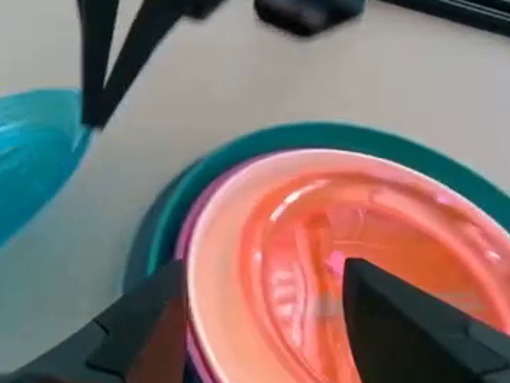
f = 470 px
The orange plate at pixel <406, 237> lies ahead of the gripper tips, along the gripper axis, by 14 cm.
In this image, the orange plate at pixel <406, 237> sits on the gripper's right.
